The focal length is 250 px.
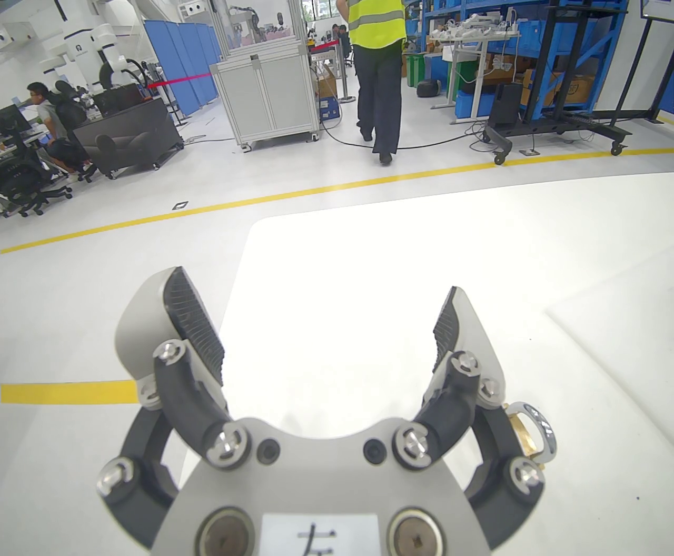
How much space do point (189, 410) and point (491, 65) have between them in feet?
11.239

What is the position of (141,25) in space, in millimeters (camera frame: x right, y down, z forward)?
(-3375, -4619, 4058)

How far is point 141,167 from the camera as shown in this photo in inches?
133.97

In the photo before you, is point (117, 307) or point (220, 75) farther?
point (220, 75)

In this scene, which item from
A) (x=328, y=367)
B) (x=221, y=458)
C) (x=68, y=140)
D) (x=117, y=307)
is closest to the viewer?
(x=221, y=458)

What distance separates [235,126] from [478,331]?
3607mm

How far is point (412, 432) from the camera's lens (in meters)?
0.060

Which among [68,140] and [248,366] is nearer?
[248,366]

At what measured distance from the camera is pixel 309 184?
2153 mm

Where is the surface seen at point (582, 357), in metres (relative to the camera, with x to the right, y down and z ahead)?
(0.239, 0.073, 0.220)

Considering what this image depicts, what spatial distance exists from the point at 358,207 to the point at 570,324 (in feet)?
1.088

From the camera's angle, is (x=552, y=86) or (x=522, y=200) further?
(x=552, y=86)

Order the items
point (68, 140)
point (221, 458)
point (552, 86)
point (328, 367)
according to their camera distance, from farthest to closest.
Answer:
1. point (68, 140)
2. point (552, 86)
3. point (328, 367)
4. point (221, 458)

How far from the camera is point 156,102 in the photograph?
10.485 ft

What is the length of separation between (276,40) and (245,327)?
321.8 cm

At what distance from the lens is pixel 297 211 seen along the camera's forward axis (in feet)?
6.181

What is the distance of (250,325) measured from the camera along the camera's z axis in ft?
1.019

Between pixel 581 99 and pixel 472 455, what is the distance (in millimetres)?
3405

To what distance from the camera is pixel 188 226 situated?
2.007 metres

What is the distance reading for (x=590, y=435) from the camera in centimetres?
18.0

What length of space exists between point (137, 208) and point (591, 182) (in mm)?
3167

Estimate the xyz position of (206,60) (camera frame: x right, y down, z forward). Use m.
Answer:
(-2.582, -4.652, 5.042)

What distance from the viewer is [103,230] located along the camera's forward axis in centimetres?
222.6
